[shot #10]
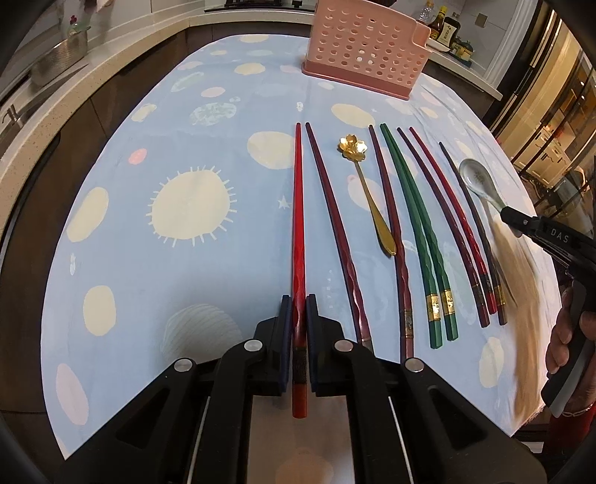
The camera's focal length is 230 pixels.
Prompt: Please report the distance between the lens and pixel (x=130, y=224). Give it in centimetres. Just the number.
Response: 13.6

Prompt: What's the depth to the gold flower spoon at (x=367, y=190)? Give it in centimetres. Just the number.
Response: 18.2

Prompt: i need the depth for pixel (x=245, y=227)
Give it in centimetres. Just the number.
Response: 14.9

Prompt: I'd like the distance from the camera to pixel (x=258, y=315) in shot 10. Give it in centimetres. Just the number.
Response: 12.6

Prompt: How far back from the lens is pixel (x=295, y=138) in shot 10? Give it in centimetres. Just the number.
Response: 19.6

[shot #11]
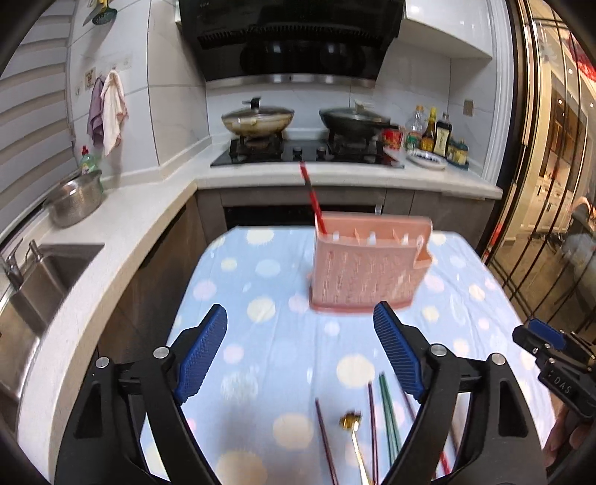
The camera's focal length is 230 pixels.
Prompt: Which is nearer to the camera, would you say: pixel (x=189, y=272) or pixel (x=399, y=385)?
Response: pixel (x=399, y=385)

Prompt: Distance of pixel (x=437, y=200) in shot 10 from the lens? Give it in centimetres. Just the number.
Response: 19.3

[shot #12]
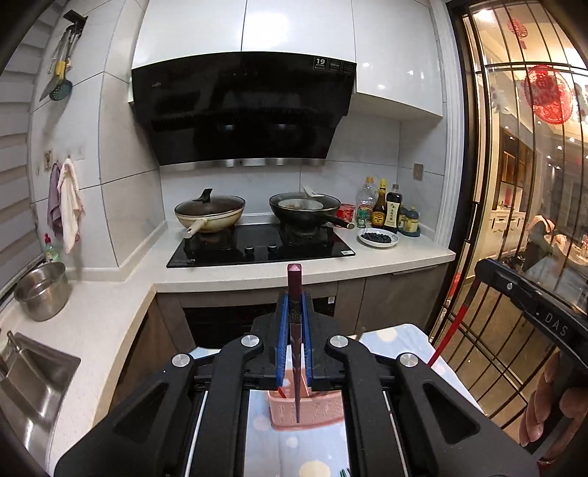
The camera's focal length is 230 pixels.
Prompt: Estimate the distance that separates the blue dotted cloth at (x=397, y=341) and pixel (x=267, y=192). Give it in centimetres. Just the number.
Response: 97.7

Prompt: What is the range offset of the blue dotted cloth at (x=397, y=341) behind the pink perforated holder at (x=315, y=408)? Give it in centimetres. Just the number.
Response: 24.4

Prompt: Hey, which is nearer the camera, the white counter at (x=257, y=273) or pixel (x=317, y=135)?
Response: white counter at (x=257, y=273)

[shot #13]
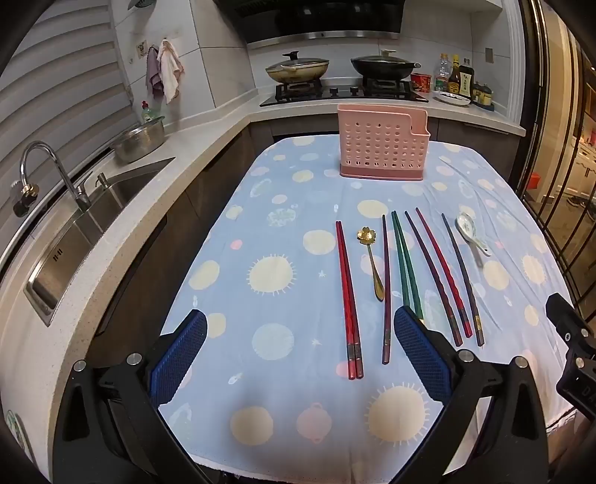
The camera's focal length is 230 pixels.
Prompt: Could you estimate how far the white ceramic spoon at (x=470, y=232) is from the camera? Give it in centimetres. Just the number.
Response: 30.3

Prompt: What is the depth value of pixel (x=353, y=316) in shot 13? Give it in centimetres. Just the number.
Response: 24.8

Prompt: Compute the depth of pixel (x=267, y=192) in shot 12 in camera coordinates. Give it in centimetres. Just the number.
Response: 122.4

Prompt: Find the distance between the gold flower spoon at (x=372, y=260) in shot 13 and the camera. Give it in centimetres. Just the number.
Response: 30.3

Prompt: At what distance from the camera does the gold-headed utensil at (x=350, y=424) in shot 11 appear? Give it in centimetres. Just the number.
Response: 20.5

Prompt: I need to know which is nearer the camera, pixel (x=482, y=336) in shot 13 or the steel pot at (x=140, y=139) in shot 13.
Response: pixel (x=482, y=336) in shot 13

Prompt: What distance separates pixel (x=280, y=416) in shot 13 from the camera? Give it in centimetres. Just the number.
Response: 18.0

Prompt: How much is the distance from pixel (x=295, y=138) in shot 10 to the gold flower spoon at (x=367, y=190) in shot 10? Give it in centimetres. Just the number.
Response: 8.1

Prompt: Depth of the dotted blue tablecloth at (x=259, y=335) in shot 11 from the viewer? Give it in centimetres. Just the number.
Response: 32.0

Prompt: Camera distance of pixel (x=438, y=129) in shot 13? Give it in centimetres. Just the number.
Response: 74.3

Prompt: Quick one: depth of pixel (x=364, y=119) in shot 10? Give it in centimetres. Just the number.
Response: 23.4

